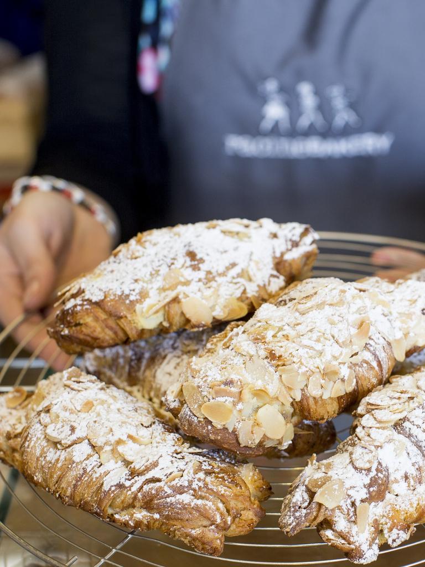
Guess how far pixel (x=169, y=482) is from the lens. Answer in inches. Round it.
16
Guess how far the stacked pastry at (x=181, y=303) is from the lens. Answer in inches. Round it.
17
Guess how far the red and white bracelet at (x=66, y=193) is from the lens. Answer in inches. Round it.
26
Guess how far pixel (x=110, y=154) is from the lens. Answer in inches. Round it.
29
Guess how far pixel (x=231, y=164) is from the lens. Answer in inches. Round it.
27
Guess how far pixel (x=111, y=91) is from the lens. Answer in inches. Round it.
29
